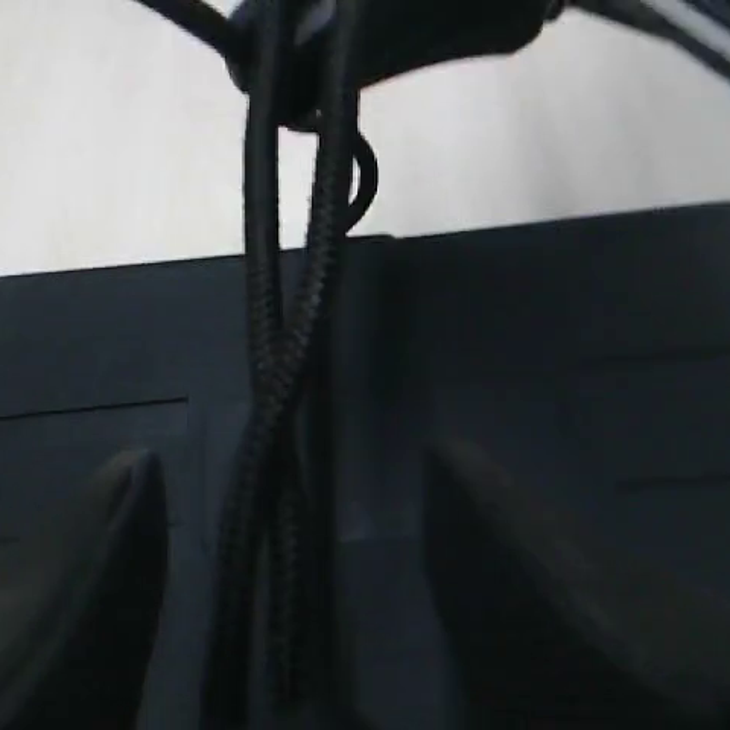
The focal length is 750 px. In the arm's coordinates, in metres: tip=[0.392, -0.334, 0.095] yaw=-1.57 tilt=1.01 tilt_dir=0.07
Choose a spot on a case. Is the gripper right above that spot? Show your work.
Case: at (607, 335)
Going straight down, the gripper lands at: (324, 642)
Offset right in the image ≈ 0.082 m
Offset up in the image ≈ 0.079 m
Image right, in the arm's axes = (cos(yaw), sin(yaw)) = (cos(-1.57), sin(-1.57)) = (0.001, -1.000)
Image up, in the arm's axes = (-sin(yaw), cos(yaw)) = (1.000, 0.001)
Move = offset right × image right + offset up × image up = 0.082 × (0.001, -1.000) + 0.079 × (1.000, 0.001) = (0.079, -0.082) m
New position = tip + move = (0.392, -0.334) + (0.079, -0.082) = (0.471, -0.416) m
Distance to move = √(0.079² + (-0.082)²) = 0.114 m
Lined up (within 0.02 m)? 0.114 ≥ 0.02, so no
